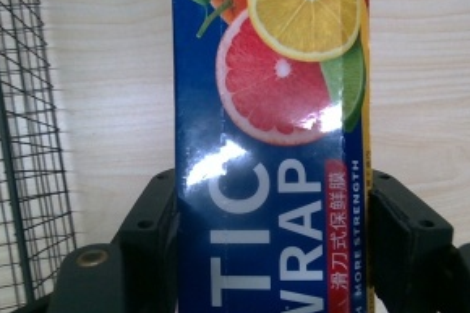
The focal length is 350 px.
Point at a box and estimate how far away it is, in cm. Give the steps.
Position in the image: (273, 91)
Opposite edges: (177, 173), (369, 170)
Span in the image = √((369 − 177)² + (173 − 170)²) = 192 px
Physical span ≈ 4.6 cm
Depth = focal length × physical span / span in the image = 350 × 4.6 / 192 = 8.4 cm
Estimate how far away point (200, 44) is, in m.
0.085
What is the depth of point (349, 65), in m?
0.083
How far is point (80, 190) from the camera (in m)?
0.222
